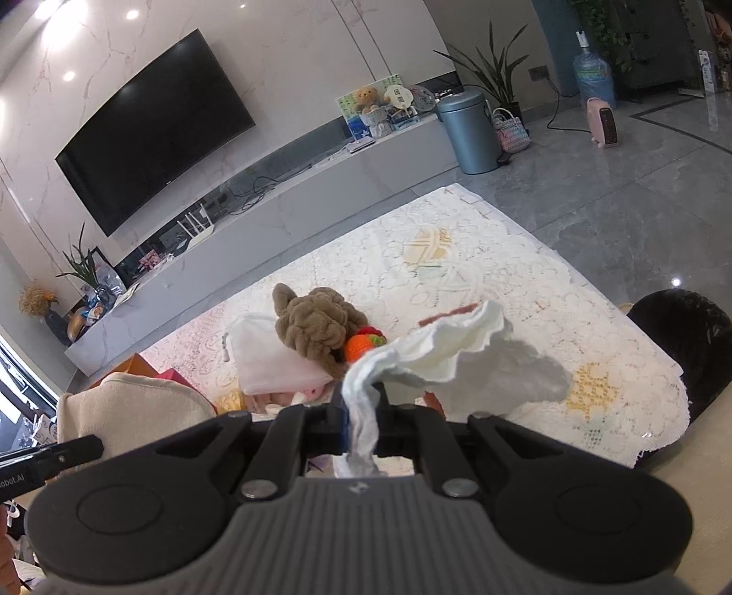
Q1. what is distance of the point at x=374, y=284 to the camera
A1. From the lens, the point at x=374, y=284 is about 0.507 metres away.

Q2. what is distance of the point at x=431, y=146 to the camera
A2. From the lens, the point at x=431, y=146 is about 1.633 metres away.

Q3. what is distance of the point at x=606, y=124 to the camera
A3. From the lens, the point at x=606, y=124 is about 1.139 metres away.

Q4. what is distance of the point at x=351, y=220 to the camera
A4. From the lens, the point at x=351, y=220 is about 1.761 metres away.

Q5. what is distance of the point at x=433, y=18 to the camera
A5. From the lens, the point at x=433, y=18 is about 1.408 metres away.

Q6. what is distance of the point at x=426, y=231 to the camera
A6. From the lens, the point at x=426, y=231 is about 0.548 metres away.

